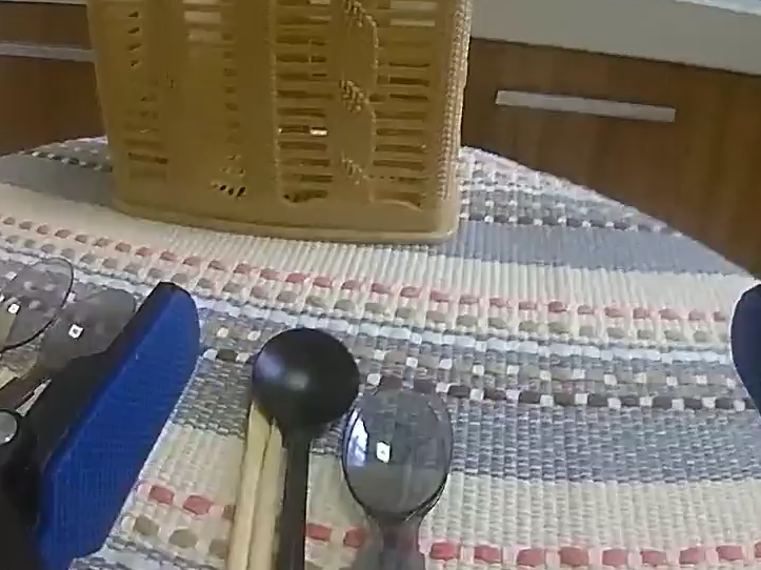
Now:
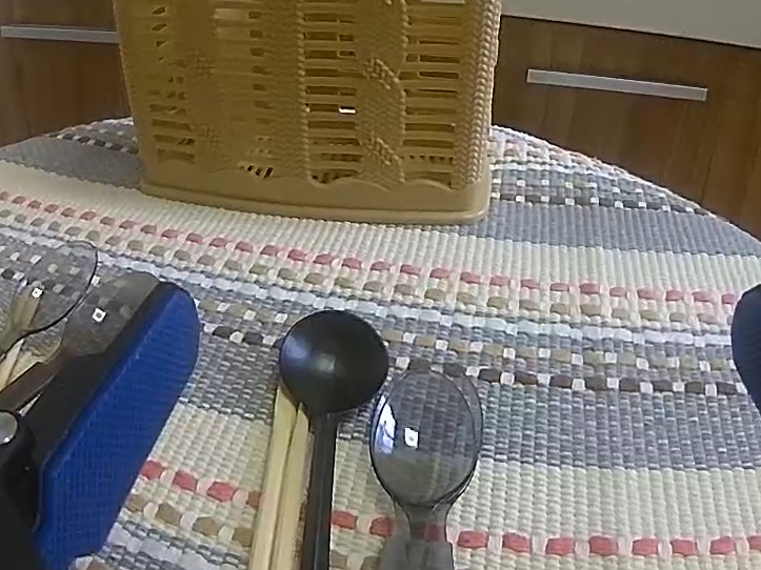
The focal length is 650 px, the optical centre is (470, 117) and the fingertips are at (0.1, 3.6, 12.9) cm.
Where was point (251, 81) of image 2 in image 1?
[223, 101]
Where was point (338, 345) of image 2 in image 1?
[311, 362]
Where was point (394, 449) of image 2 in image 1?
[366, 463]
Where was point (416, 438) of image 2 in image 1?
[388, 452]
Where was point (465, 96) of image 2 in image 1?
[435, 117]
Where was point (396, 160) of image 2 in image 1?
[366, 180]
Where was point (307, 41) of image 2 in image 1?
[279, 62]
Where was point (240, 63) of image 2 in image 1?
[213, 83]
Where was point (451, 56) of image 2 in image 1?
[421, 78]
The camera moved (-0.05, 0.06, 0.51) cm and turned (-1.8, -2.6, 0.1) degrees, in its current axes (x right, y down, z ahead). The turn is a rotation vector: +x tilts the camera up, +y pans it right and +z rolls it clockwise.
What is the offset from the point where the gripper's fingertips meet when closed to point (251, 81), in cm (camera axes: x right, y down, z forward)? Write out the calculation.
In image 1: (223, 101)
Lens distortion: small
Corrected for the turn = (223, 101) rotated by (1.8, 2.6, -0.1) degrees = (256, 81)
Parallax in x = 256 - 251 = 5 px, too small to triangulate
Estimated depth ≈ 27.8 cm
Right of the camera ≈ -9.8 cm
Down from the camera ≈ -1.6 cm
Offset = (right, down, depth) - fingertips = (-9.8, -1.6, 27.8) - (0.1, 3.6, 12.9) = (-9.9, -5.2, 14.9) cm
Between the fingers? no
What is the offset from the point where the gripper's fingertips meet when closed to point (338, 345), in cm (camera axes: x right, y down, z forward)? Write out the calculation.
In image 1: (311, 362)
Lens distortion: too large to triangulate
Estimated depth ≈ 21.4 cm
Right of the camera ≈ -4.6 cm
Down from the camera ≈ 8.0 cm
Offset = (right, down, depth) - fingertips = (-4.6, 8.0, 21.4) - (0.1, 3.6, 12.9) = (-4.7, 4.4, 8.5) cm
Between the fingers? no
